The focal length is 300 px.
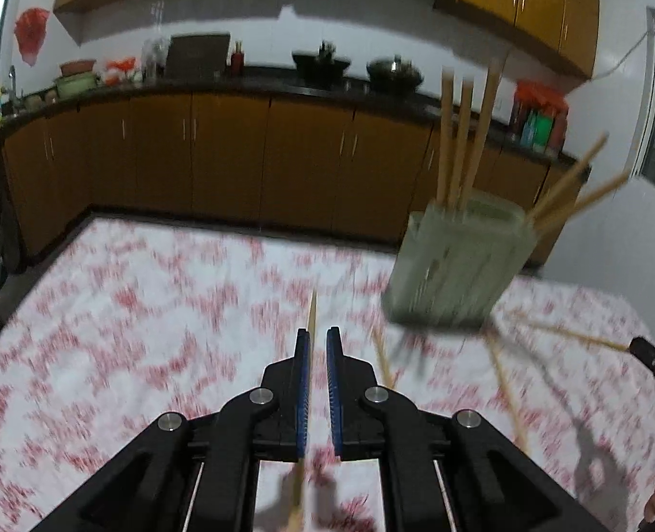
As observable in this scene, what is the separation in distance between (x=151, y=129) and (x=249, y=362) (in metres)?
1.463

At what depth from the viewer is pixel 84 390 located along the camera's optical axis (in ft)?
0.576

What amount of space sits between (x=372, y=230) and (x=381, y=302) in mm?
1274

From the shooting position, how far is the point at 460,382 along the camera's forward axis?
0.267 metres

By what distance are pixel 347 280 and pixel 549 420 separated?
0.307m

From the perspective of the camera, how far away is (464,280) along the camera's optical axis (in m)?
0.282

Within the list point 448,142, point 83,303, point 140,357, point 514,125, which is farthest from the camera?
point 514,125

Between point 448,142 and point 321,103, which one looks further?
point 321,103

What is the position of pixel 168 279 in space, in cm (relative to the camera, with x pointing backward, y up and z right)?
(-30.8, -1.6, -18.3)

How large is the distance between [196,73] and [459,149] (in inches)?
74.95

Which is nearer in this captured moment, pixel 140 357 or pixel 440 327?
pixel 140 357

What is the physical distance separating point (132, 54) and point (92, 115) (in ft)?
2.253

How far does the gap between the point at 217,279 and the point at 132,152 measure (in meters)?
1.433

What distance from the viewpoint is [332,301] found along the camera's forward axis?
0.334 meters

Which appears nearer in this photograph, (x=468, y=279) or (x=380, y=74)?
(x=468, y=279)

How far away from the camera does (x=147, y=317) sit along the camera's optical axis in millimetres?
260

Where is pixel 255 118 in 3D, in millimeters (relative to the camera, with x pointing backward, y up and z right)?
(-1212, 670, -323)

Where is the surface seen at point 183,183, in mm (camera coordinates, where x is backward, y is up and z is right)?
(-1386, 431, -753)

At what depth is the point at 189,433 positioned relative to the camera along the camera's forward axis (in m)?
0.064

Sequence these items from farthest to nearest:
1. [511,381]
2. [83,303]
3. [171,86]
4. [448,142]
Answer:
[171,86] > [511,381] > [83,303] > [448,142]

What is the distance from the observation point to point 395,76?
1260mm

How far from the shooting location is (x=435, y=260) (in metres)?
0.265

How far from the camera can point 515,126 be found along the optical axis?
1586 mm
